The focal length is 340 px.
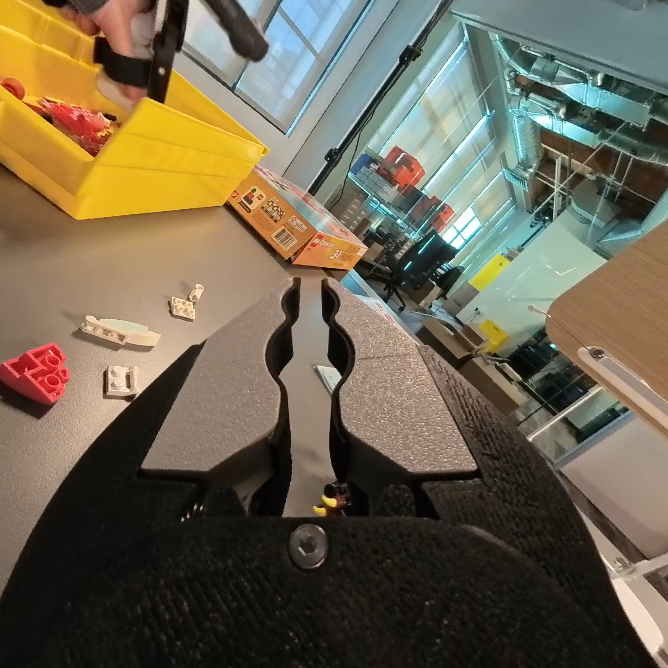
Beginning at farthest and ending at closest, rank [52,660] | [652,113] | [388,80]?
[652,113] → [388,80] → [52,660]

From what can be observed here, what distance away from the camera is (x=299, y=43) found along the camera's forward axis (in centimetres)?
276.5

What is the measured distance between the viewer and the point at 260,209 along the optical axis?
0.462m

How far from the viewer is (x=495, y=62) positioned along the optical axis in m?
4.103

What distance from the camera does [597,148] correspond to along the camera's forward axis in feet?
13.775

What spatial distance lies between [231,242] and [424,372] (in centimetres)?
35.4

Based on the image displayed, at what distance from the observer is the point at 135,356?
0.182 metres

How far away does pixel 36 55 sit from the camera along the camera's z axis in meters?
0.295

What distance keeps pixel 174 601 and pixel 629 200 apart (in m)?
6.831

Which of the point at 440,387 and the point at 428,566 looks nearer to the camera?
the point at 428,566

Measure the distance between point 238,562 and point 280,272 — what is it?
397 mm

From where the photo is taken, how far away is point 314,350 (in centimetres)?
33.1

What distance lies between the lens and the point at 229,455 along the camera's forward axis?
0.067 metres

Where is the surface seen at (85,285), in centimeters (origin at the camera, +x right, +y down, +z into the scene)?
(-15.0, -3.0, 19.2)

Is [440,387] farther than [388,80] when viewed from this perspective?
No

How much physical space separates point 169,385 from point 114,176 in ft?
0.712

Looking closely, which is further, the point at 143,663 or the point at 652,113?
the point at 652,113

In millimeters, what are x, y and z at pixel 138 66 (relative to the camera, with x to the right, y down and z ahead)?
(-179, -245, 282)

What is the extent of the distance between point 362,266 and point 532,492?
4820 mm

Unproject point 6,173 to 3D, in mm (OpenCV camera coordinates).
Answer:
(-228, -112, 214)

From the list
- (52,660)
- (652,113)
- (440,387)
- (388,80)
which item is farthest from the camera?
(652,113)

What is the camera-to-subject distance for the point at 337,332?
10.3cm

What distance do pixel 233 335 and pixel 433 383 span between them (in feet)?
0.184
